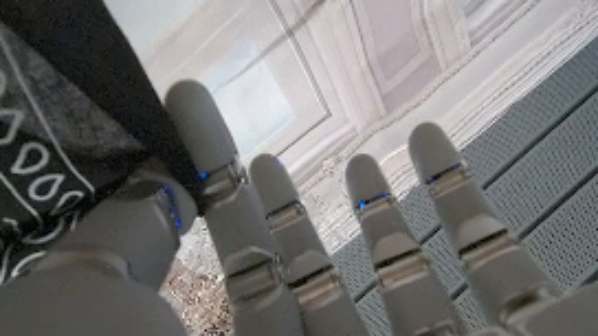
So how far away from us is the point at (539, 251) in this picture?
a) 70.2 centimeters b) 124.1 centimeters c) 219.5 centimeters
Answer:
b) 124.1 centimeters
At what distance from the camera does the point at (302, 104) appear?
a) 21.0 centimeters b) 41.7 centimeters c) 82.7 centimeters
Answer:
b) 41.7 centimeters
Is the point at (596, 216) more in the foreground than the point at (322, 141)?
a) No b) Yes
Answer:
a) No
Compare the depth of the point at (335, 146) and the point at (552, 143). Which is farther?
a) the point at (335, 146) b) the point at (552, 143)
Answer:
b) the point at (552, 143)
How far would I have to move to get from the point at (539, 251) to the point at (322, 141) in a straight line?
a) 438.3 centimeters b) 101.2 centimeters c) 165.0 centimeters d) 268.9 centimeters
Answer:
b) 101.2 centimeters
Estimate the distance between the camera and the point at (161, 40).
a) 32.7 centimeters b) 98.5 centimeters c) 56.7 centimeters
Answer:
a) 32.7 centimeters
